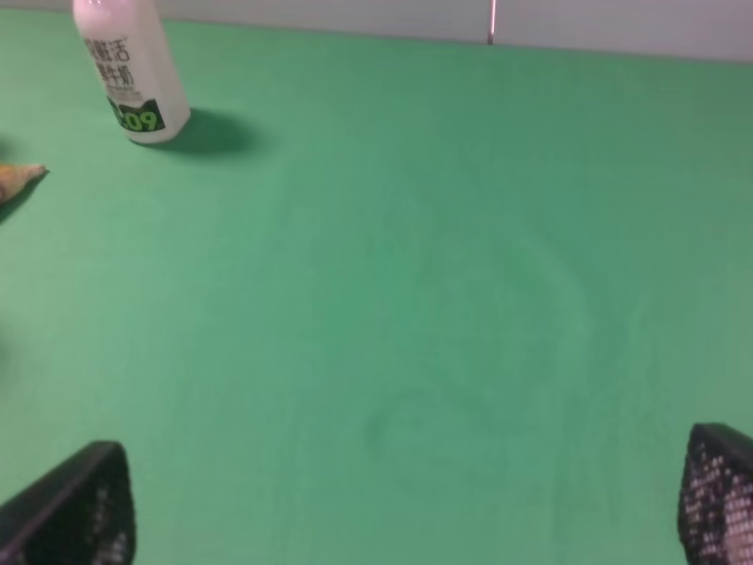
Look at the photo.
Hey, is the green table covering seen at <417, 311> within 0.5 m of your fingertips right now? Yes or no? yes
